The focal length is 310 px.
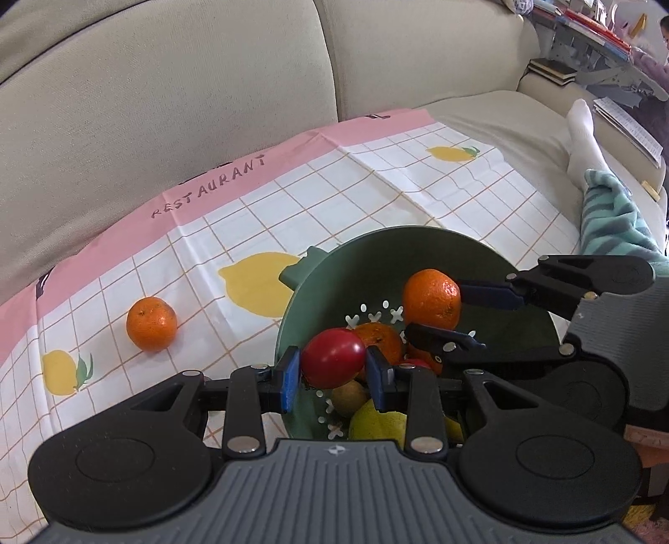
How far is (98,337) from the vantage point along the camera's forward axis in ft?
0.788

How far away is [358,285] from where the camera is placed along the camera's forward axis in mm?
238

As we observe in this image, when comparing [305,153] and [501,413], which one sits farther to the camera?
[305,153]

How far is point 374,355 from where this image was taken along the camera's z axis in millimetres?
130

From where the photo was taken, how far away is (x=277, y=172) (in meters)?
0.374

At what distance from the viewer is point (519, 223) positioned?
13.75 inches

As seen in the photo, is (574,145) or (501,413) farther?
(574,145)

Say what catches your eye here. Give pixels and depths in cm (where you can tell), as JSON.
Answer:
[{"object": "cloth", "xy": [376, 176], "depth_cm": 36.0}, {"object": "white sock", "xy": [583, 134], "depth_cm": 44.0}, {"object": "striped teal blanket", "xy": [619, 218]}, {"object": "green colander bowl", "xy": [439, 251], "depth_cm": 22.8}, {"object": "orange mandarin", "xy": [432, 298], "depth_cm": 18.7}, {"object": "red tomato", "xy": [333, 363], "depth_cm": 13.8}]

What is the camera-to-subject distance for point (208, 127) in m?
0.377

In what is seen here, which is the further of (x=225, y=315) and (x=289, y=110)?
(x=289, y=110)

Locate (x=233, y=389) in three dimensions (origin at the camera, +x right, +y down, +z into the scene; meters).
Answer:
(-0.031, 0.033, 0.086)

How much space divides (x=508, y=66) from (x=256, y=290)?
97.3 centimetres

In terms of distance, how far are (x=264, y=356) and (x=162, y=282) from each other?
0.443ft

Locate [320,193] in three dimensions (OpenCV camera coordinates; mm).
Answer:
(-18, -99, 352)

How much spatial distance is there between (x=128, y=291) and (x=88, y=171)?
0.195 meters

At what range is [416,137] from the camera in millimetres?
444

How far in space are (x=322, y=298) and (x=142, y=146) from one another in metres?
0.337

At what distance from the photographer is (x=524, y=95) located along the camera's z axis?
2.282 ft
